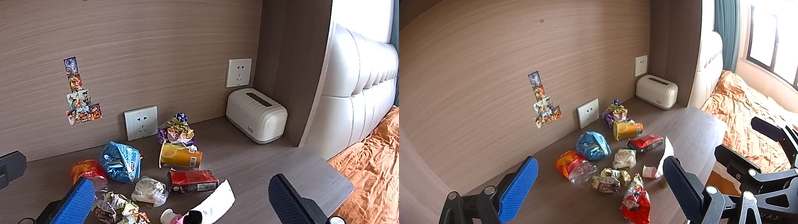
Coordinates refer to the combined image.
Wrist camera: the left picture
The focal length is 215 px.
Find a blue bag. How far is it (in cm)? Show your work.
Location: (120, 163)
Opposite edges: (99, 156), (141, 168)
Size in the image = sqrt((141 - 99)^2 + (168 - 156)^2) = 44 px
True size: about 8.8 cm
Distance = focal length * true size / size in the image = 215 * 8.8 / 44 = 43.0 cm
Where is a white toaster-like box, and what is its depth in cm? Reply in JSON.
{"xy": [257, 119], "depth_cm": 52.8}
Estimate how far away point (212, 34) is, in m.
0.51
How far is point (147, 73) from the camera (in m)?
0.50
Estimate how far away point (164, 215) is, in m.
0.34
